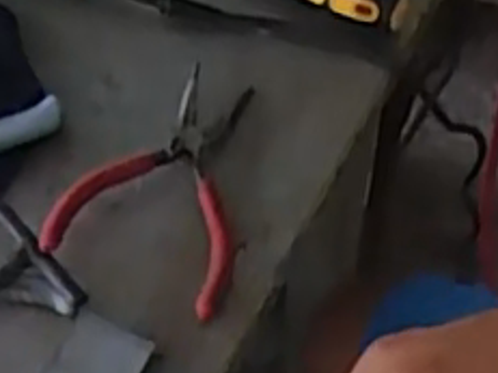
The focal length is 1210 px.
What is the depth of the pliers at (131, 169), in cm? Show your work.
Opposite edges: (38, 249), (253, 90)
Actual size across the view ≈ 14.4 cm
Size in the image = √((253 - 38)² + (249 - 90)²) = 267 px
Depth = focal length · actual size / size in the image = 1210 · 14.4 / 267 = 65.3 cm
